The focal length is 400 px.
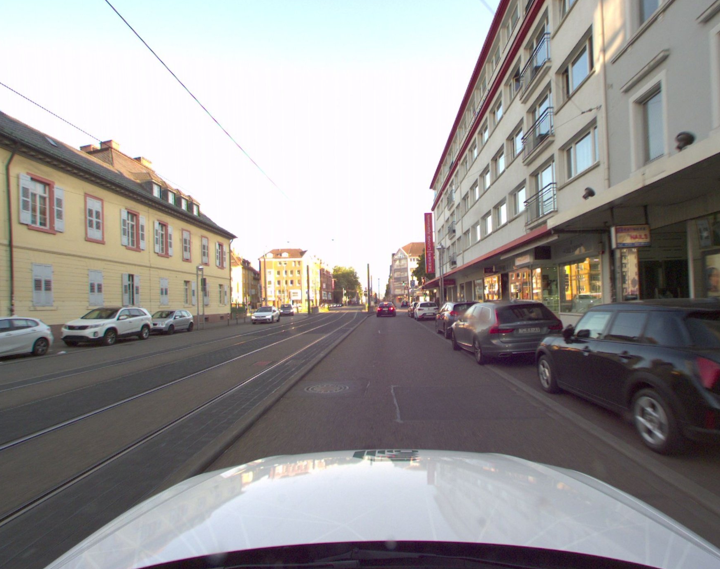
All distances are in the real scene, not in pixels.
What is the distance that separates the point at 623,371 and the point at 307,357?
780 centimetres

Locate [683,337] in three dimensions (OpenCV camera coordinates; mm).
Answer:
(3100, 500, 3631)

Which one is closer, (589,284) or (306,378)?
(306,378)

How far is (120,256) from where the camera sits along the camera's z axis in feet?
85.2

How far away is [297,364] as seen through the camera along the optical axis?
9457 mm

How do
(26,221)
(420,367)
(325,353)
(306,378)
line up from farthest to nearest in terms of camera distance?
(26,221), (325,353), (420,367), (306,378)

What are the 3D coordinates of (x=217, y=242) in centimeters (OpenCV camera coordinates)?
(-1396, -403, 4046)

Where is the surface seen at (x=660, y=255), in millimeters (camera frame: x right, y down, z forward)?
(8289, -780, 10542)

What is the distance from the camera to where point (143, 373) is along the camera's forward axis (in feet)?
29.6

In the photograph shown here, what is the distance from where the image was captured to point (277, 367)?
9173 mm

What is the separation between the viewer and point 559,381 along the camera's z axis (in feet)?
18.9

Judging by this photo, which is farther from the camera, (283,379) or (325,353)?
(325,353)

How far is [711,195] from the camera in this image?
24.9 ft

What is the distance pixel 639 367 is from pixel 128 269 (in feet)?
94.8

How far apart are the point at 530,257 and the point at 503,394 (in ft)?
31.9

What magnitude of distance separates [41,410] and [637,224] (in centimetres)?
1284

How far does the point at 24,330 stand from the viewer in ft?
47.7

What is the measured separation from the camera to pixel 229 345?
50.4 feet

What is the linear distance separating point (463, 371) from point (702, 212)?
19.0 feet

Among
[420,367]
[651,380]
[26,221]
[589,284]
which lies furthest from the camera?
[26,221]

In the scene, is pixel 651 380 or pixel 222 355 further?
pixel 222 355

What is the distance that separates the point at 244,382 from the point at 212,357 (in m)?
4.35

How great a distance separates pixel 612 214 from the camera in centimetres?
856
